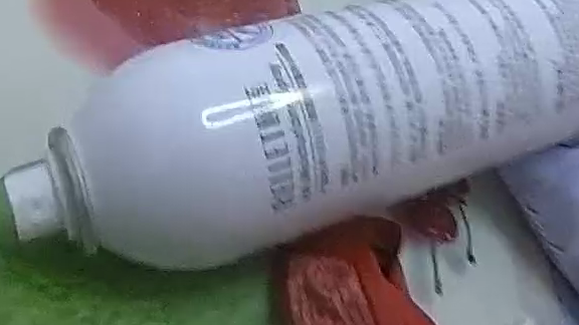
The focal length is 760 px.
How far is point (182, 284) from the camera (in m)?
0.20
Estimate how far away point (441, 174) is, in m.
0.21
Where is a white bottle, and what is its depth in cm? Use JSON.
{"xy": [230, 143], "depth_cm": 17.1}
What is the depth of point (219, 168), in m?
0.17
